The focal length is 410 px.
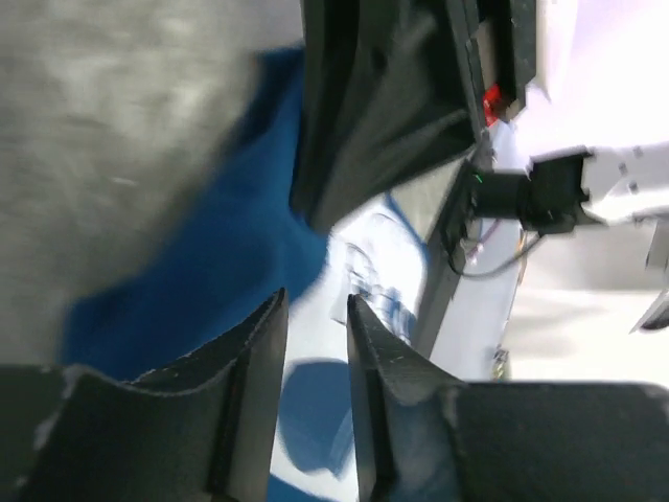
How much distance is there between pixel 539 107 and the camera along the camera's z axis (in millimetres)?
701

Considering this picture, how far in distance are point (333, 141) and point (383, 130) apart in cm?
2.1

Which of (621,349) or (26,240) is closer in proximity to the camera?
(26,240)

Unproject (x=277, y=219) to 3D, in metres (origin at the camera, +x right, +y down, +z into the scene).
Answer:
(-0.025, -0.016, 0.184)

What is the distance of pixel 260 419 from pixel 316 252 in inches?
4.59

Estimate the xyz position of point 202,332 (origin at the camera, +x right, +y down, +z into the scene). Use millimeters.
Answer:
(-52, 31, 163)

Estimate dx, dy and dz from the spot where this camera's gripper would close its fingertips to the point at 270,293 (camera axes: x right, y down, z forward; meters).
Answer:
(-0.022, 0.000, 0.032)

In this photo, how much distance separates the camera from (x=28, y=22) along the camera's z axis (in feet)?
0.40

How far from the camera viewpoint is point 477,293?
2.154 ft

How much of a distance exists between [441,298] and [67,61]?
427 mm

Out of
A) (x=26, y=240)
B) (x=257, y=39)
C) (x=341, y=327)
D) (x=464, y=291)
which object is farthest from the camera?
(x=464, y=291)

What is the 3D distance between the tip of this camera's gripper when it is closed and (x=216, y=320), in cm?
4.6

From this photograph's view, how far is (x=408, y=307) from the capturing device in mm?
287

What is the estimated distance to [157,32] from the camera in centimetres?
15.6

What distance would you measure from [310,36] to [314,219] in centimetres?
7.4

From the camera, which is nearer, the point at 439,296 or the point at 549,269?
the point at 439,296

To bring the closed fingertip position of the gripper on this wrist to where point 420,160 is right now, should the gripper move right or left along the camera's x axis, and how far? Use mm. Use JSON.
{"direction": "right", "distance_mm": 44}

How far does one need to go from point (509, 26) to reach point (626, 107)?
25.92 inches

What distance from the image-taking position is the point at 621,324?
1.09 meters

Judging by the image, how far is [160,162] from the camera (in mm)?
164

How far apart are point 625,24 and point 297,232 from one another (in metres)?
0.64

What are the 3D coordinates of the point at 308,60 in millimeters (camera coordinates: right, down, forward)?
(-9, -73, 154)

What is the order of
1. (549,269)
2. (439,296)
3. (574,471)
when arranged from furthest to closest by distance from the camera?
(549,269) > (439,296) > (574,471)

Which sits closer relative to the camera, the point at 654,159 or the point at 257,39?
the point at 257,39

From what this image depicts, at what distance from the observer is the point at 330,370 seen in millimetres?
220

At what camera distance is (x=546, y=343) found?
4.100 ft

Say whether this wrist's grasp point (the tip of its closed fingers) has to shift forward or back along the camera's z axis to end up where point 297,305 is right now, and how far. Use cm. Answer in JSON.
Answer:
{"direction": "forward", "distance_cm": 5.1}
